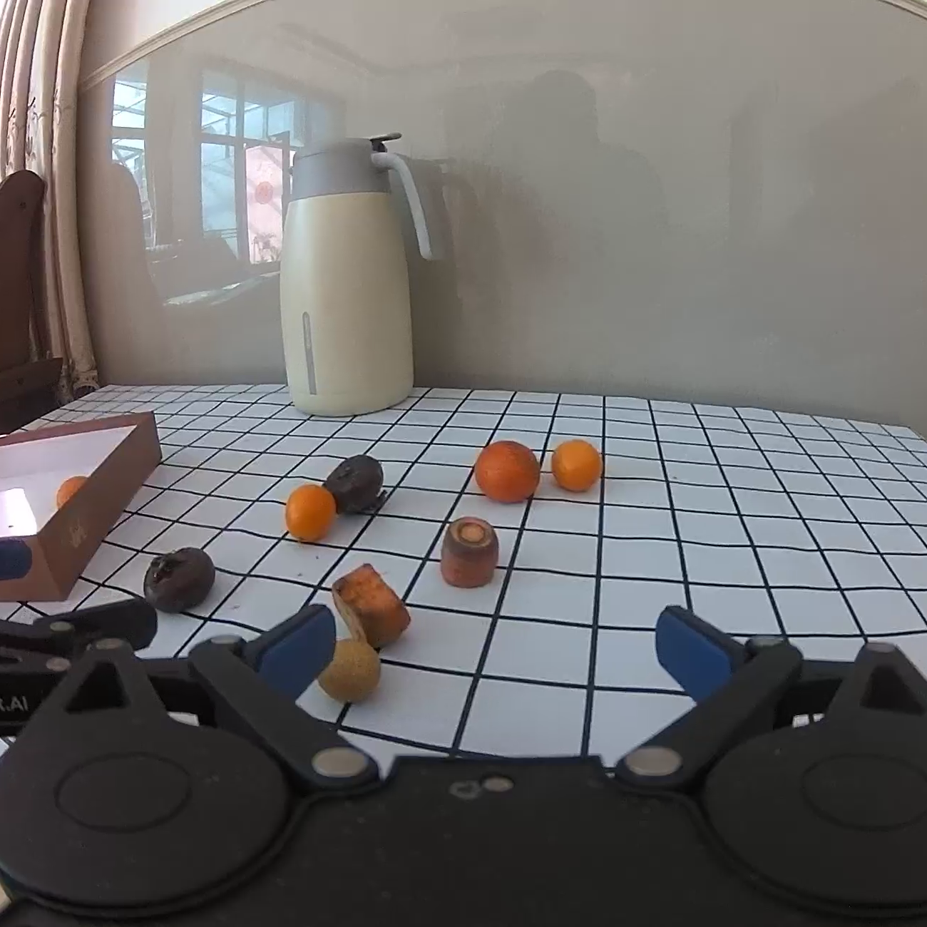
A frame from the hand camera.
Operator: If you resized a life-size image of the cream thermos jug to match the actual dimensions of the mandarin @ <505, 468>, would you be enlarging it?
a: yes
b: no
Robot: b
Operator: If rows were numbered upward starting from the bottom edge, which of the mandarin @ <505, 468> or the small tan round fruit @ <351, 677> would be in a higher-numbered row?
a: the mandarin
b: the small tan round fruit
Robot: a
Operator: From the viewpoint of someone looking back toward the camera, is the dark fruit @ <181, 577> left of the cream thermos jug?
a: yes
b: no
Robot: b
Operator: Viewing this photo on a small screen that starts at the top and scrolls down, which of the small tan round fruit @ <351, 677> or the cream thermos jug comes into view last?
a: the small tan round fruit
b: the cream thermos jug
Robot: a
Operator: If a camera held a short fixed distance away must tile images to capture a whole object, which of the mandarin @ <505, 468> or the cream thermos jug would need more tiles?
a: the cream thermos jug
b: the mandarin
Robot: a
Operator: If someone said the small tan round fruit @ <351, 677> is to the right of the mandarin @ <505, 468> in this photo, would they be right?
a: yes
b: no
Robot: b
